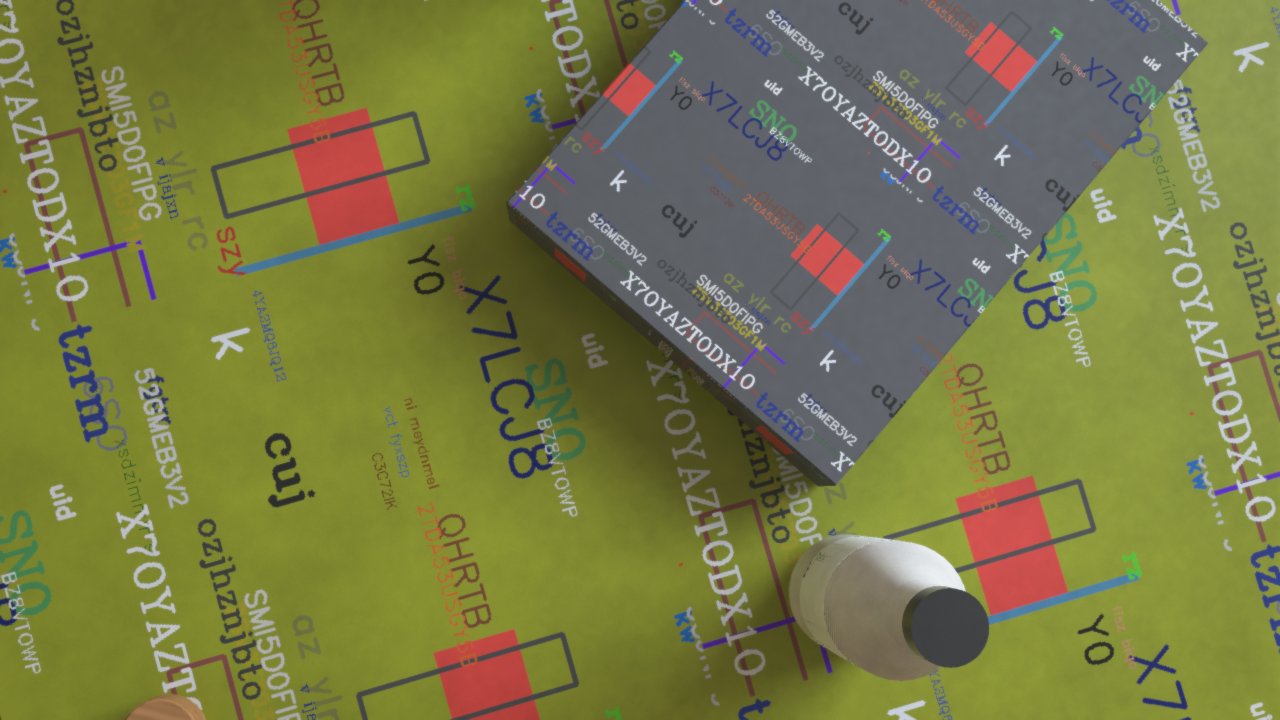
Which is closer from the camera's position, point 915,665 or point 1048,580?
point 915,665

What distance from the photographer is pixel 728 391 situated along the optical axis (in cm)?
81.6

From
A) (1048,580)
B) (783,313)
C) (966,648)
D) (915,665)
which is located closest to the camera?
(966,648)

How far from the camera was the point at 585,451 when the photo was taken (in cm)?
86.8

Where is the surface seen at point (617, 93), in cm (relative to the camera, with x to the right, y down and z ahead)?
(-1.1, -13.1, 82.5)

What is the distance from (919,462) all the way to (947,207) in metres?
0.137

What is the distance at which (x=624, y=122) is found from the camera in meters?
0.824

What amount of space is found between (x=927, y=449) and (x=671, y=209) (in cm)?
18.9

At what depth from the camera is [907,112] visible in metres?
0.831

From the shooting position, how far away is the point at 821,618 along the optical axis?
0.762m

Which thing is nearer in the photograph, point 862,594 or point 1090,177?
point 862,594

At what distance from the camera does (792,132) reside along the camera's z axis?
82.7cm

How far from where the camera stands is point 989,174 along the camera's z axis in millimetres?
830

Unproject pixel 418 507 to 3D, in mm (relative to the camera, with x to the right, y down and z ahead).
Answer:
(-113, 76, 862)

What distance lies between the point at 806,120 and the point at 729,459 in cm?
17.8

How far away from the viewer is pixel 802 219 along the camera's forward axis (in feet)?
2.704

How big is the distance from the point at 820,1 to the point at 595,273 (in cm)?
17.6
